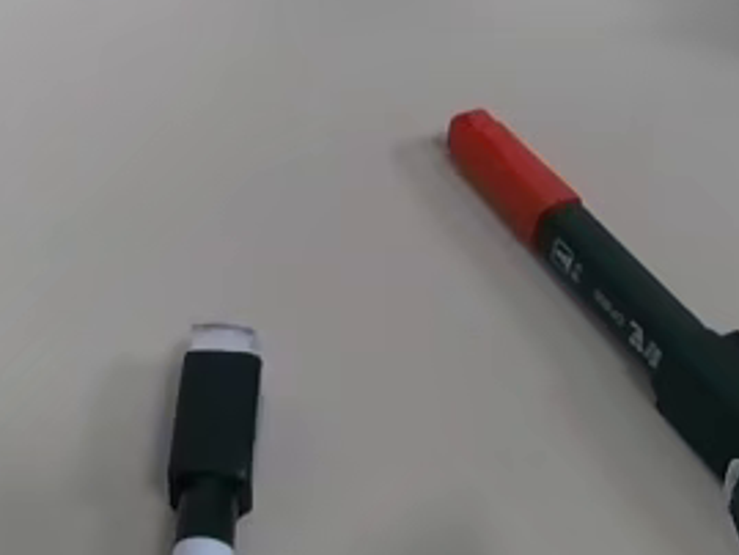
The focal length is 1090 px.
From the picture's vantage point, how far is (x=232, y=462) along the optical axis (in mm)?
150

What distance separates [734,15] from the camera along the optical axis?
25.8cm

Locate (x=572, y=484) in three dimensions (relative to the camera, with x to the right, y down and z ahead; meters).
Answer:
(0.030, 0.031, 0.161)

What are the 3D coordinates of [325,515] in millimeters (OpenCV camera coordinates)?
(-6, 34, 153)

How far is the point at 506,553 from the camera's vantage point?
0.495 ft

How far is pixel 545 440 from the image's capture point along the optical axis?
0.17 meters

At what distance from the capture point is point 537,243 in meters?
0.20

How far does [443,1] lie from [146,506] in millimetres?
150

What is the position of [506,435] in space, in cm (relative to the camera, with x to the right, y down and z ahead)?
(2.1, 2.4, 16.7)

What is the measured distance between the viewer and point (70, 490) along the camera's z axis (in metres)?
0.15

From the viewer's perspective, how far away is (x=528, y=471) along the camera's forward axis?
16.2 centimetres

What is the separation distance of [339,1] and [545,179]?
8.2 centimetres

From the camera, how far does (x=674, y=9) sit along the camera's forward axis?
0.26m

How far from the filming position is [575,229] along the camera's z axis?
19.2cm
